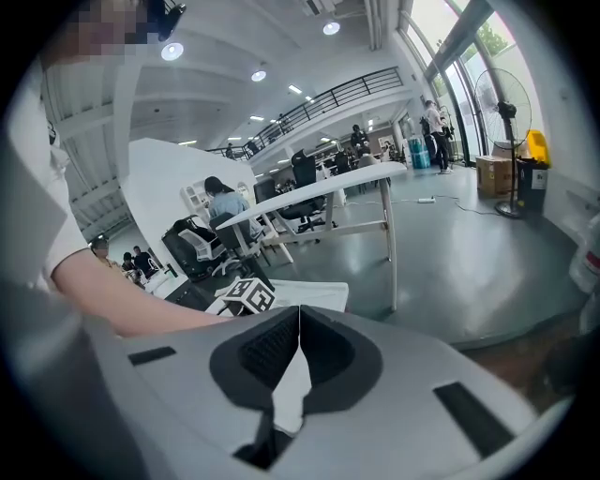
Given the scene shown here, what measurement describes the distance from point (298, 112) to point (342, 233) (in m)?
6.166

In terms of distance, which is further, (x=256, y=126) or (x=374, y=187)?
(x=256, y=126)

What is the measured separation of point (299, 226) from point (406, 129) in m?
5.431

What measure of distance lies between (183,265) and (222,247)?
3.406 ft

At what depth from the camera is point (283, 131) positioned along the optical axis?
199.47 inches

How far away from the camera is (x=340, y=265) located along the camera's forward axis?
1218 mm

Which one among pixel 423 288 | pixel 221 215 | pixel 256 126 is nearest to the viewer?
pixel 423 288

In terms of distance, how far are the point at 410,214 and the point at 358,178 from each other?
60.27 inches

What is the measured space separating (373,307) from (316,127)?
5.928 m

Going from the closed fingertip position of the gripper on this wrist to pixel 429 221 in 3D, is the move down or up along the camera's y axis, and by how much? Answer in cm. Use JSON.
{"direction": "up", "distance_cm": 23.0}

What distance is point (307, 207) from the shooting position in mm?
1684

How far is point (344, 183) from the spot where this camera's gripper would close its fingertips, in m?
0.480

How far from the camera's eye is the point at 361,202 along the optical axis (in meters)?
2.500

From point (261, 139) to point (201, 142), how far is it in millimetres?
2660

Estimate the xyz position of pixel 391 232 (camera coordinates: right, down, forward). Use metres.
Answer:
(0.392, -0.027, 0.549)

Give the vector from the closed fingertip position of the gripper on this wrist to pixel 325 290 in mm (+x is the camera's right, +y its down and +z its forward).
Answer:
(90, 116, 336)

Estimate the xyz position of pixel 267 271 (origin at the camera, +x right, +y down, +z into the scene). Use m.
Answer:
(-0.380, 0.386, 1.603)

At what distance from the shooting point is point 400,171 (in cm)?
37.0

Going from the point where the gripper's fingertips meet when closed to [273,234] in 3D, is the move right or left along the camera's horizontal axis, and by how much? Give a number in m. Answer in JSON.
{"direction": "left", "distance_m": 0.256}

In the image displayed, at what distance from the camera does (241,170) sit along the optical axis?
14.468 feet

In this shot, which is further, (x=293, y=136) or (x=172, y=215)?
(x=293, y=136)

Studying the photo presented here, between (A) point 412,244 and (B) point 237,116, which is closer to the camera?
(A) point 412,244

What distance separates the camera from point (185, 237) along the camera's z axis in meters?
1.566

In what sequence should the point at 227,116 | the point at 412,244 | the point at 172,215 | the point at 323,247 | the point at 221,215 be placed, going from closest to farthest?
1. the point at 412,244
2. the point at 221,215
3. the point at 323,247
4. the point at 172,215
5. the point at 227,116

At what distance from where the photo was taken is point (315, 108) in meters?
4.235

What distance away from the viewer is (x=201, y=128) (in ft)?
13.591

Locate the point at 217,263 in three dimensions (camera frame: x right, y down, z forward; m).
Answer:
(-1.438, 0.448, 2.254)
